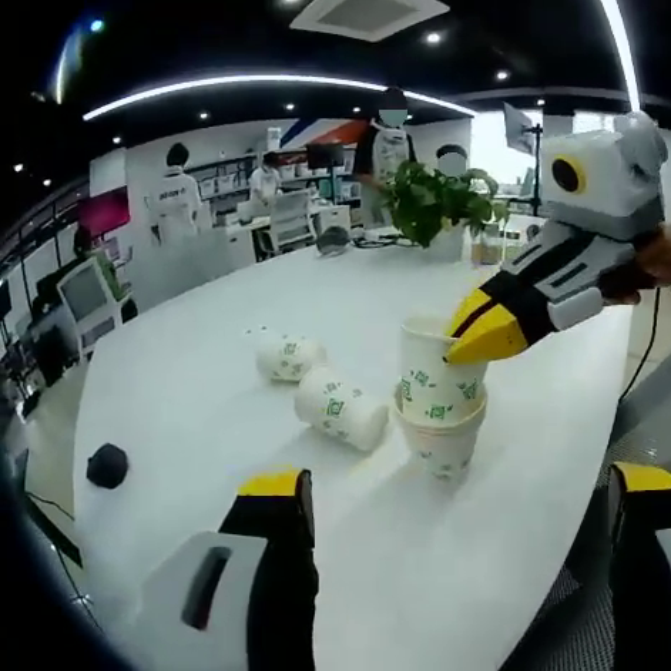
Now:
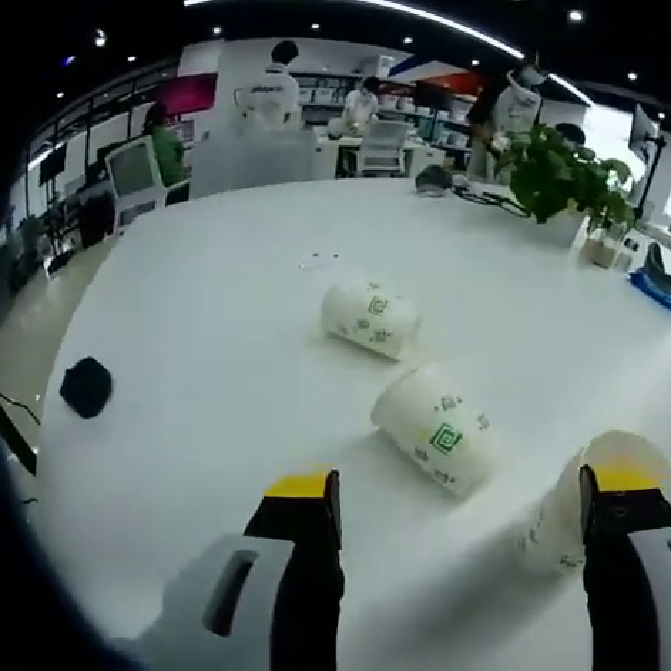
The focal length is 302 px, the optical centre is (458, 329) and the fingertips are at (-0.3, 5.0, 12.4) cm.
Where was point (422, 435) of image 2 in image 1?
[322, 412]
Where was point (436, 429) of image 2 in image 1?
[328, 405]
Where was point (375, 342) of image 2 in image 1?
[296, 374]
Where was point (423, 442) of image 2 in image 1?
[324, 415]
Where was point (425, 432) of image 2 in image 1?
[323, 409]
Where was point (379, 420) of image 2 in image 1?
[303, 418]
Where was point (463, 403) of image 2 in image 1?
[343, 385]
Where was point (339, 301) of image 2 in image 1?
[267, 354]
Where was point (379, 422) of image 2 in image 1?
[305, 419]
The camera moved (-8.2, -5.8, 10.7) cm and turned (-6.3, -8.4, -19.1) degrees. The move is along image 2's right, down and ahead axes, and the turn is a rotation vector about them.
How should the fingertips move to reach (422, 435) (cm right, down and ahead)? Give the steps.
Same point in image 1: (322, 412)
Lens distortion: large, but it mostly cancels out here
With the camera's turn undone = (322, 412) rotated by (6.3, 8.4, 19.1) degrees = (361, 336)
Parallax in y = 336 - 435 = -99 px
Pixels from centre = 336 - 329 = 7 px
Depth = (focal length * move down - pixels from centre * move ahead) / parallax = (302 * (-5.8) - 7 * 10.7) / (-99) = (-1751.6 - 74.9) / (-99) = -1826.5 / (-99) = 18.4 cm
Right of the camera: about -2.3 cm
Down from the camera: about 6.8 cm
From the fingertips = (right, down, depth) - fingertips = (-2.3, 6.8, 18.4) - (-0.3, 5.0, 12.4) = (-2.0, 1.8, 6.0) cm
Between the fingers? no
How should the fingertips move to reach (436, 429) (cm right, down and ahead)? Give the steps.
Same point in image 1: (328, 405)
Lens distortion: large, but it mostly cancels out here
With the camera's turn undone = (328, 405) rotated by (6.3, 8.4, 19.1) degrees = (367, 332)
Parallax in y = 332 - 429 = -97 px
Pixels from centre = 332 - 329 = 3 px
Depth = (focal length * move down - pixels from centre * move ahead) / parallax = (302 * (-5.8) - 3 * 10.7) / (-97) = (-1751.6 - 32.1) / (-97) = -1783.7 / (-97) = 18.4 cm
Right of the camera: about -1.4 cm
Down from the camera: about 6.4 cm
From the fingertips = (right, down, depth) - fingertips = (-1.4, 6.4, 18.4) - (-0.3, 5.0, 12.4) = (-1.1, 1.4, 6.0) cm
Between the fingers? no
